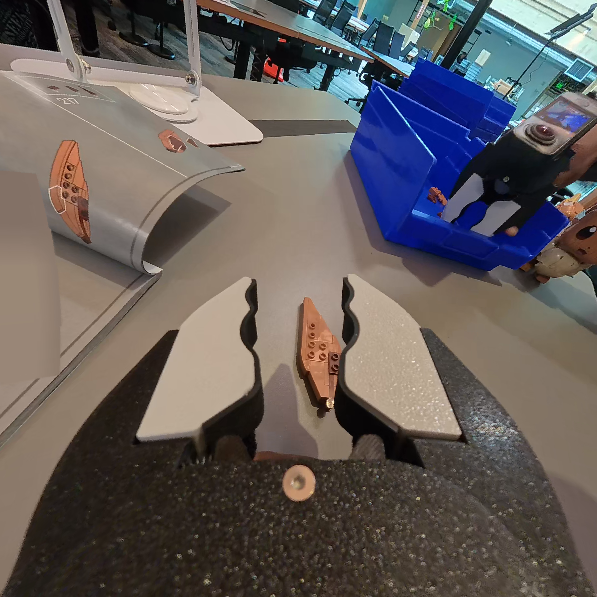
camera-to-spot at pixel (431, 406) distance (mm) = 67
the blue bin at pixel (398, 157) depth (mm) = 326
closer to viewer the spot at pixel (384, 25) vs the small brown pointed lego assembly at pixel (317, 351) = small brown pointed lego assembly at pixel (317, 351)
the spot at pixel (132, 258) depth from viewpoint (mm) = 155
camera-to-brown lego character at pixel (586, 241) distance (mm) = 357
depth at the spot at pixel (11, 521) (mm) = 102
